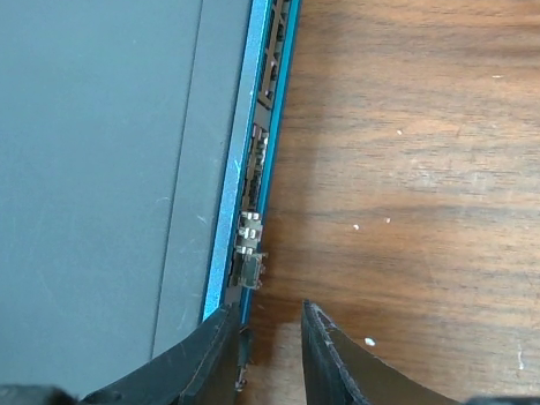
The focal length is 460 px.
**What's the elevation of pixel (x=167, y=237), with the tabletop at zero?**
Its height is 4.3 centimeters.

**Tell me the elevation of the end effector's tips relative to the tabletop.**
The drop is 3.2 centimeters.

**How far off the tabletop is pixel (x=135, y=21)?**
Its height is 4.3 centimeters.

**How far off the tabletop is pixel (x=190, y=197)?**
Its height is 4.3 centimeters.

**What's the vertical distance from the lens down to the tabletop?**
The camera is at 17.3 centimeters.

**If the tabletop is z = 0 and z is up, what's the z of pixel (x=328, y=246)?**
It's 0.0 centimeters up.

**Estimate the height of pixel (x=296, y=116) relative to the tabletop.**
Its height is 0.0 centimeters.

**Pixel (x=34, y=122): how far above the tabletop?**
It's 4.4 centimeters up.

